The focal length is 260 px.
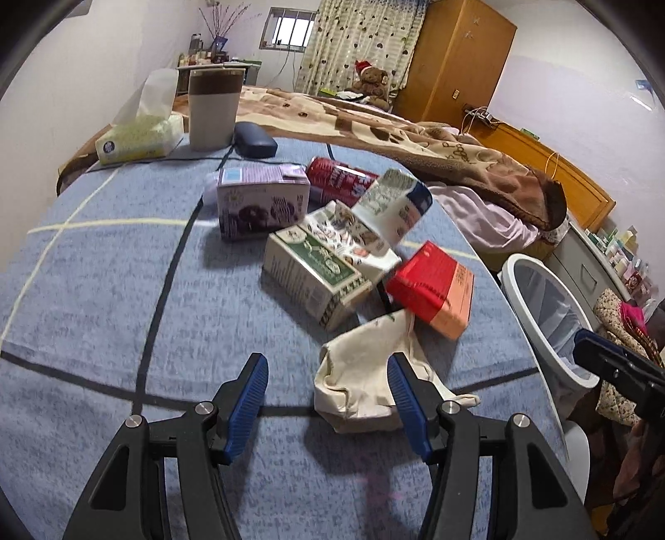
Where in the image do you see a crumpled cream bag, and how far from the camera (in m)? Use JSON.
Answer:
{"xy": [362, 374], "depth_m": 0.126}

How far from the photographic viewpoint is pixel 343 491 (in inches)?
3.86

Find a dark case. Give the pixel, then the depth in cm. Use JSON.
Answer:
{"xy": [254, 139], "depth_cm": 31.9}

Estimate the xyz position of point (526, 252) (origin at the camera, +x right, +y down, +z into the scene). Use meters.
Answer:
(0.739, -0.146, 0.743)

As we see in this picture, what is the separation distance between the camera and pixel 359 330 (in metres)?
0.131

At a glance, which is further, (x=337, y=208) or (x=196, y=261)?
(x=337, y=208)

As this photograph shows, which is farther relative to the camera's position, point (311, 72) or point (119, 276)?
point (311, 72)

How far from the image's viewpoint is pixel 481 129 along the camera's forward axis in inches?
56.88

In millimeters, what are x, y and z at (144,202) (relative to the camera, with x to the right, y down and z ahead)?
(-193, -93, 204)

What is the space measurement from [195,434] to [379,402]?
86 millimetres

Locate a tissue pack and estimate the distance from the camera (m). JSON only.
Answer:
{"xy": [137, 137], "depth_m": 0.240}

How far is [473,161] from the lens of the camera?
0.864 meters

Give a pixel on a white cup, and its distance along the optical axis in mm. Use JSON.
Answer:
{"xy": [395, 204], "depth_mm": 185}

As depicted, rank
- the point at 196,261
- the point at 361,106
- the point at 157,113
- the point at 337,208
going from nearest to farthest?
the point at 196,261, the point at 337,208, the point at 157,113, the point at 361,106

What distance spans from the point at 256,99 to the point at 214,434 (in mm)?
1291

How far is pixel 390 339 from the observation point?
0.478 ft

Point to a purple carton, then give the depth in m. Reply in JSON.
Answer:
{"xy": [262, 204], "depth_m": 0.179}

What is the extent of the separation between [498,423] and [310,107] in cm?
121.4

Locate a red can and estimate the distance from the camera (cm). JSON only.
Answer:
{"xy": [337, 179], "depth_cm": 23.2}

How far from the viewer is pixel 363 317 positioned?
0.177 meters

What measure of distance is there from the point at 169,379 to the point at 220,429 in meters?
0.070

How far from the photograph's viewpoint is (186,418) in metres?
0.068

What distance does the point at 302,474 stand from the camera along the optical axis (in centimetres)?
10.1
